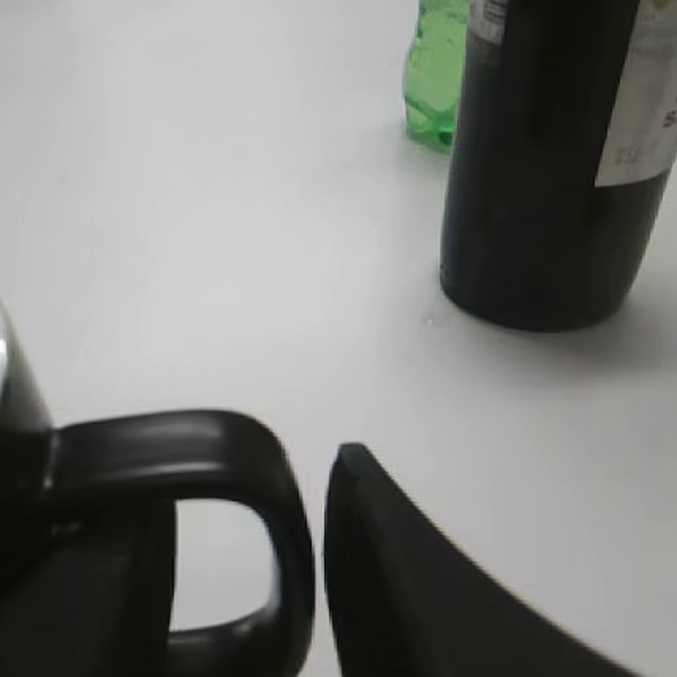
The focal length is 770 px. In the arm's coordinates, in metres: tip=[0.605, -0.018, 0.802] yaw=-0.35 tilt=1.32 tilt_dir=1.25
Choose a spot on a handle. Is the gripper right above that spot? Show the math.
Handle: at (181, 454)
Where the gripper would land: (273, 657)
Offset right in the image: about -0.006 m
Offset up in the image: about -0.014 m, ignoring height (the point only appears above the landing spot because of the viewpoint)
Image right, in the arm's axes = (cos(yaw), sin(yaw)) = (cos(-0.35), sin(-0.35)) = (0.939, -0.343)
Image up, in the arm's axes = (-sin(yaw), cos(yaw)) = (0.343, 0.939)
Move = offset right * image right + offset up * image up = -0.006 * (0.939, -0.343) + (-0.014) * (0.343, 0.939) = (-0.010, -0.011) m
Target = tip + move = (0.605, -0.018) + (-0.010, -0.011) = (0.595, -0.029) m
Length of the move = sqrt((-0.010)^2 + (-0.011)^2) = 0.015 m
Lined up (within 0.02 m)? 0.015 < 0.02, so yes
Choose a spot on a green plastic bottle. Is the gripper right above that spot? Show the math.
Green plastic bottle: at (434, 71)
Where the gripper would land: (273, 657)
Offset right in the image: about 0.078 m
Offset up in the image: about 0.246 m
Image right, in the arm's axes = (cos(yaw), sin(yaw)) = (cos(-0.35), sin(-0.35)) = (0.939, -0.343)
Image up, in the arm's axes = (-sin(yaw), cos(yaw)) = (0.343, 0.939)
Move = offset right * image right + offset up * image up = 0.078 * (0.939, -0.343) + 0.246 * (0.343, 0.939) = (0.158, 0.204) m
Target = tip + move = (0.605, -0.018) + (0.158, 0.204) = (0.763, 0.186) m
Length of the move = sqrt(0.158^2 + 0.204^2) = 0.258 m
Lined up (within 0.02 m)? 0.258 >= 0.02, so no
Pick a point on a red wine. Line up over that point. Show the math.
Red wine: at (578, 95)
Where the gripper would land: (273, 657)
Offset right in the image: about 0.083 m
Offset up in the image: about 0.107 m
Image right, in the arm's axes = (cos(yaw), sin(yaw)) = (cos(-0.35), sin(-0.35)) = (0.939, -0.343)
Image up, in the arm's axes = (-sin(yaw), cos(yaw)) = (0.343, 0.939)
Move = offset right * image right + offset up * image up = 0.083 * (0.939, -0.343) + 0.107 * (0.343, 0.939) = (0.115, 0.072) m
Target = tip + move = (0.605, -0.018) + (0.115, 0.072) = (0.720, 0.054) m
Length of the move = sqrt(0.115^2 + 0.072^2) = 0.136 m
Lined up before the move (within 0.02 m)? 0.136 >= 0.02, so no
